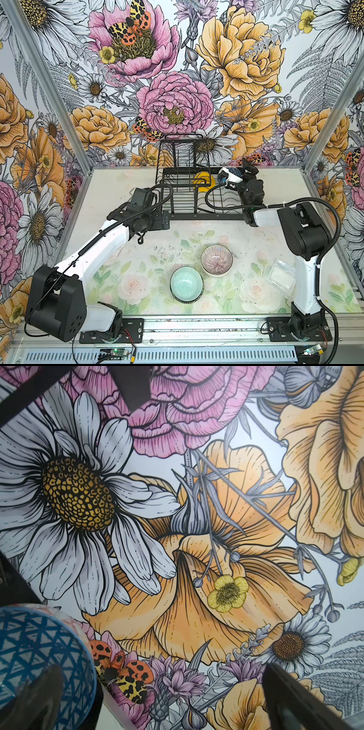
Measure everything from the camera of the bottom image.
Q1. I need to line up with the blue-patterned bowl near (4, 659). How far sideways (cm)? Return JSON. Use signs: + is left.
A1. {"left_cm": 14.3}

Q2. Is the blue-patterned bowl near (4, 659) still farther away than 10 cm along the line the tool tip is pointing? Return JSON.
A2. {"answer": false}

